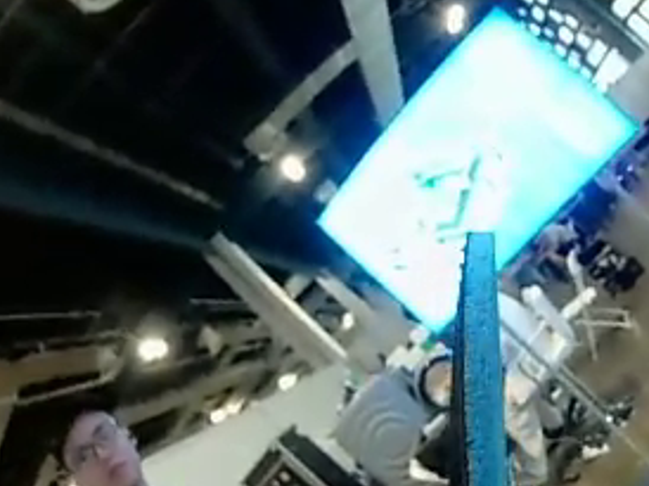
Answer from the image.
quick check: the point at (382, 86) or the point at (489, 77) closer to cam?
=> The point at (489, 77).
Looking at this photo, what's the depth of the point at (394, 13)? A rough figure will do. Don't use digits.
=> Five hundred ninety-one centimetres.
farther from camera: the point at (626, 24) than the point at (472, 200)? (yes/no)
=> Yes.
